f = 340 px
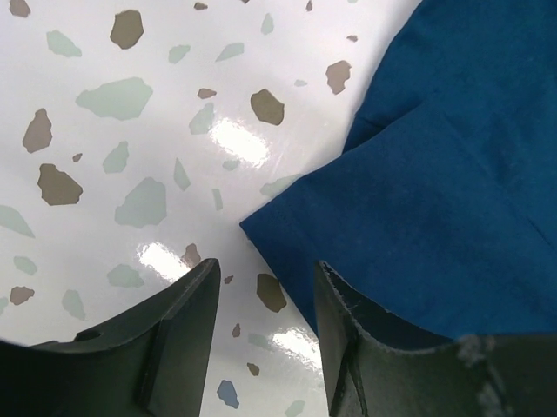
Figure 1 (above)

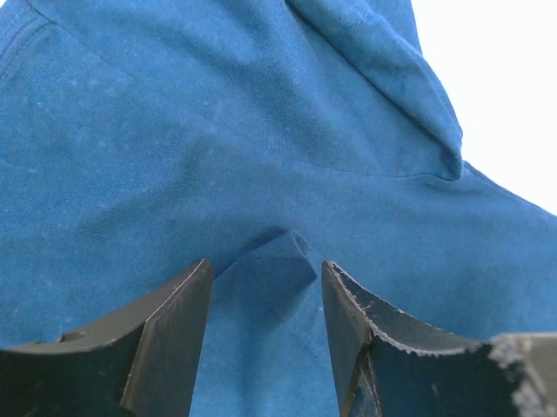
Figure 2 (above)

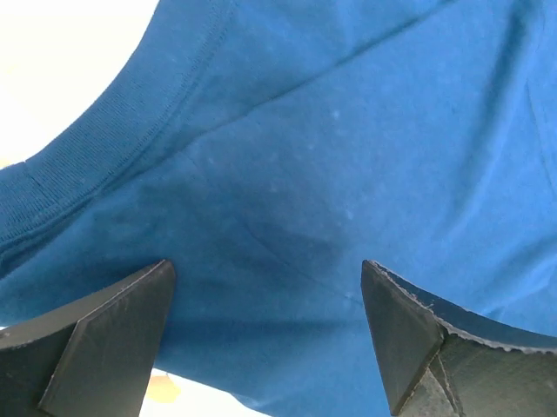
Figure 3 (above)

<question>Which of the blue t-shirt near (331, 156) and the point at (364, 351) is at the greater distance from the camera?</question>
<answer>point at (364, 351)</answer>
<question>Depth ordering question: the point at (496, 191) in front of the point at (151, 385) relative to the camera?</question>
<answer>No.</answer>
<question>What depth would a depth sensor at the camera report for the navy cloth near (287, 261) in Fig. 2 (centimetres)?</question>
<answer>16.7</answer>
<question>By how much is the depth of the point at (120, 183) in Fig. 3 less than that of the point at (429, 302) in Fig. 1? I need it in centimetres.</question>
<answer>3.9</answer>
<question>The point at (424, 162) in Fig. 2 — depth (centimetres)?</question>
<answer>18.2</answer>
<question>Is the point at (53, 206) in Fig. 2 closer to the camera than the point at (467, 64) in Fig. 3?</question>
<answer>Yes.</answer>
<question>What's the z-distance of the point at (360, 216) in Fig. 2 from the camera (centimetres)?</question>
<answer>18.0</answer>
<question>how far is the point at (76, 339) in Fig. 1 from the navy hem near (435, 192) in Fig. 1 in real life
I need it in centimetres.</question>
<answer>15.8</answer>
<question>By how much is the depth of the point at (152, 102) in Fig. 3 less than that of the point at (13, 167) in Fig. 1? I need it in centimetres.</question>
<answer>3.0</answer>
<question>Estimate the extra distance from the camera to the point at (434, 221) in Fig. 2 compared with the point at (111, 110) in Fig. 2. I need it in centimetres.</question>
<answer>5.5</answer>
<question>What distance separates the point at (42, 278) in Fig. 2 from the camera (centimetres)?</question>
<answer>14.2</answer>
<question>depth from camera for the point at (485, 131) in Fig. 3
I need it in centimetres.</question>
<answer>17.5</answer>
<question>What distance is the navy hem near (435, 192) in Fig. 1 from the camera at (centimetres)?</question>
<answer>16.8</answer>
